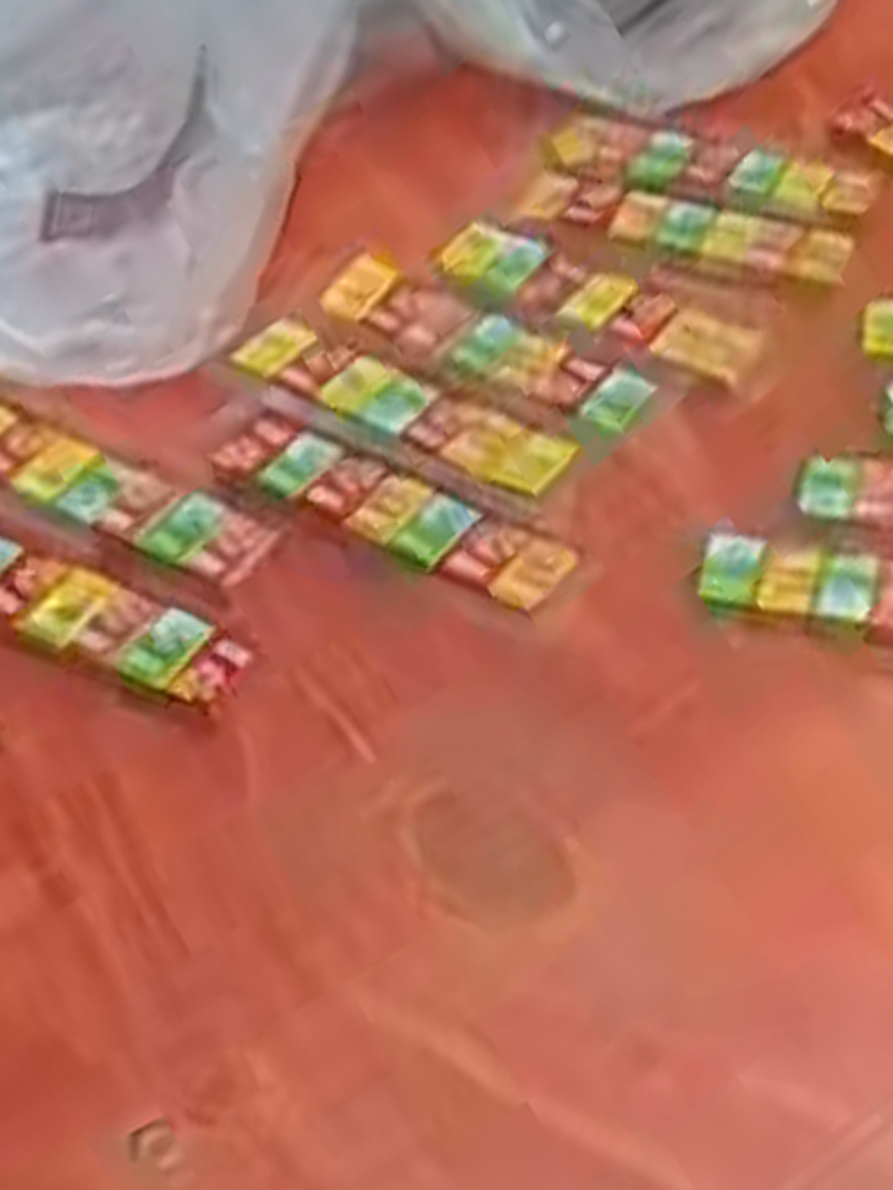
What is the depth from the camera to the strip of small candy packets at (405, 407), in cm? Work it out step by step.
Edges: (244, 339), (561, 477)
Real size across the view ≈ 10.8 cm
Apparent size = √((561 - 244)² + (477 - 339)²) = 346 px
Focal length ≈ 1810 px
Depth = focal length · real size / apparent size = 1810 · 10.8 / 346 = 56.5 cm
